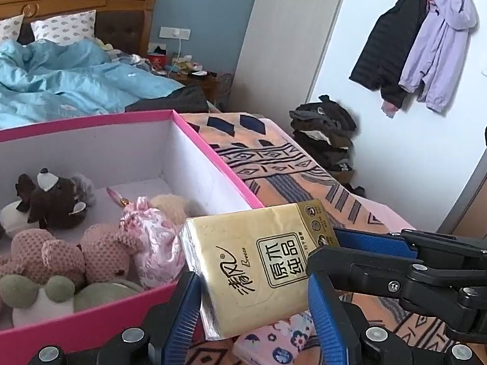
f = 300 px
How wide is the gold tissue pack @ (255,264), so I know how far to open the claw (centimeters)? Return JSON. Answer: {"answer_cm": 5}
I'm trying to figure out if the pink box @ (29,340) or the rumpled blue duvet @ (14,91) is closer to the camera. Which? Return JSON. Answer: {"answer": "pink box"}
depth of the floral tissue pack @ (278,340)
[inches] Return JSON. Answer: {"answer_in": 9}
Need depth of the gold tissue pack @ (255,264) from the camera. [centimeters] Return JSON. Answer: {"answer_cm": 12}
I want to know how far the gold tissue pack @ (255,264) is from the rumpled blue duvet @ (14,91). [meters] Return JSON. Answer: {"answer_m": 1.23}
